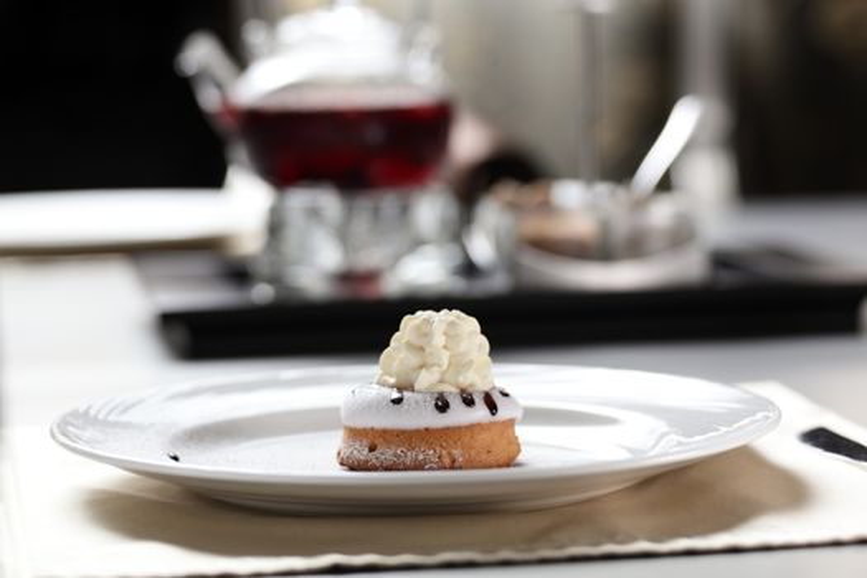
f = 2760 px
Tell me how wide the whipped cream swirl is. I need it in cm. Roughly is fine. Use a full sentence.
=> The whipped cream swirl has a width of 4 centimeters.
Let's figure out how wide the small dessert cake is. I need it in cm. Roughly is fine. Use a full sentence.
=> The physical width of the small dessert cake comes out to 6 centimeters.
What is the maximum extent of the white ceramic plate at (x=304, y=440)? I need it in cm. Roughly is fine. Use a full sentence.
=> Based on the photo, the length of the white ceramic plate at (x=304, y=440) is estimated at 27 centimeters.
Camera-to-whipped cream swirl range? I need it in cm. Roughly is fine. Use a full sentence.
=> The z-distance from the camera to the whipped cream swirl is 99 centimeters.
